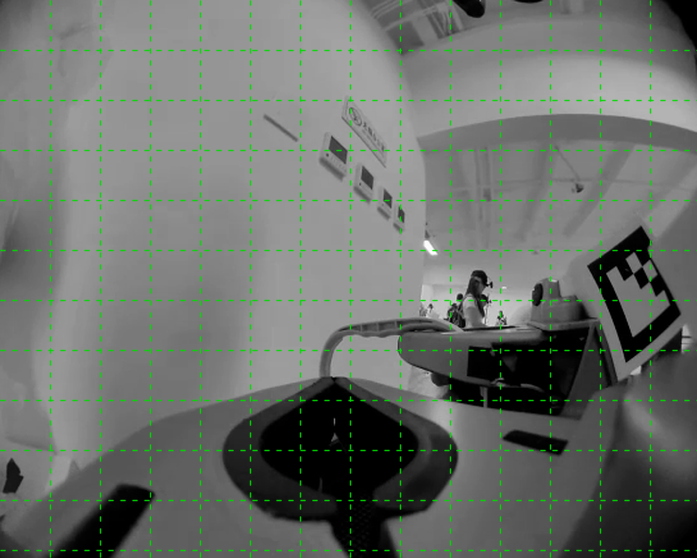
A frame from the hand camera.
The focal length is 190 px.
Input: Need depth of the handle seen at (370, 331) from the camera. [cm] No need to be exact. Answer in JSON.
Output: {"result_cm": 18}
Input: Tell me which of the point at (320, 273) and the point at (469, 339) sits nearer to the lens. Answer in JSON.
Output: {"result": "point at (469, 339)"}
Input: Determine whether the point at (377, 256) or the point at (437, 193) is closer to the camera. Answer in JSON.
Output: {"result": "point at (377, 256)"}
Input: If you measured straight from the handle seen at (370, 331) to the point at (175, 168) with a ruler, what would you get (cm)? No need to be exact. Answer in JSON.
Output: {"result_cm": 32}
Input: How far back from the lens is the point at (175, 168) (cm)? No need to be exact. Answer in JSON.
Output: {"result_cm": 18}
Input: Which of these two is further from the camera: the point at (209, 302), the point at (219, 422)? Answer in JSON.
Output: {"result": "point at (209, 302)"}
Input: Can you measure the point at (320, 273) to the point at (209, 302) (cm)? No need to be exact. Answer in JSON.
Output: {"result_cm": 23}
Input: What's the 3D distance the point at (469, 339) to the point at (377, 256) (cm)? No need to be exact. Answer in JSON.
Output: {"result_cm": 52}
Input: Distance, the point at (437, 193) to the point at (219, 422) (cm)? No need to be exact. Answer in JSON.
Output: {"result_cm": 419}
